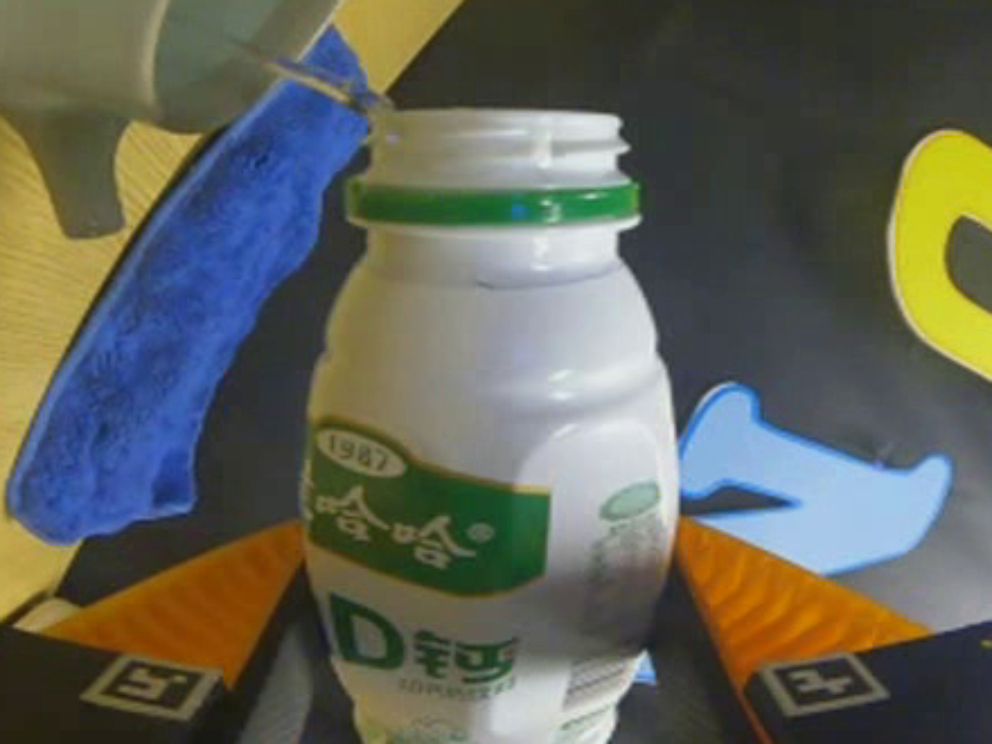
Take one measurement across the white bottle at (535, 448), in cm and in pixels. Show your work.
True size ≈ 5.3 cm
Edge pixels: (307, 448), (672, 448)
Size in the image = 672 − 307 = 365 px
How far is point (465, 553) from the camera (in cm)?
8.7
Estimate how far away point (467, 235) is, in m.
0.084
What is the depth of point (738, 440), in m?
0.505
